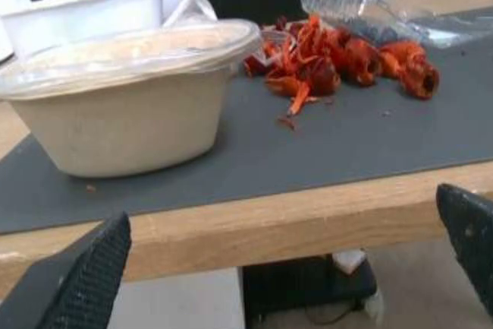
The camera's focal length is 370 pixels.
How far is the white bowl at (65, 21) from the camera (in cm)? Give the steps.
Actual span ≈ 19.0 cm
Edges: (7, 34), (162, 0)
Apparent span = sqrt((162 - 7)^2 + (34 - 0)^2) = 159 px
Distance = focal length * actual span / apparent span = 370 * 19.0 / 159 = 44.2 cm
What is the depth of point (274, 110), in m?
0.348
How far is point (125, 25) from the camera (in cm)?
46.3
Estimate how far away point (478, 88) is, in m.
0.325
